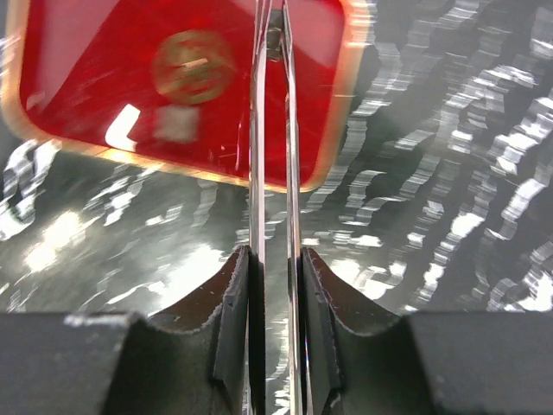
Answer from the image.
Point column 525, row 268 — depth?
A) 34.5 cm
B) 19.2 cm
A) 34.5 cm
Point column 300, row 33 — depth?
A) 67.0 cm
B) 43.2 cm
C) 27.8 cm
C) 27.8 cm
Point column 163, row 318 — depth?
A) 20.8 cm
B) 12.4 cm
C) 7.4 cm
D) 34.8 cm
C) 7.4 cm
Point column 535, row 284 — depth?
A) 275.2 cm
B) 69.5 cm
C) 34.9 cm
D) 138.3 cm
C) 34.9 cm
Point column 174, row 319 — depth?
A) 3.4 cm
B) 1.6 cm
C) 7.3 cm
C) 7.3 cm
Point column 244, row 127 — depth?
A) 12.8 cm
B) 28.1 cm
B) 28.1 cm
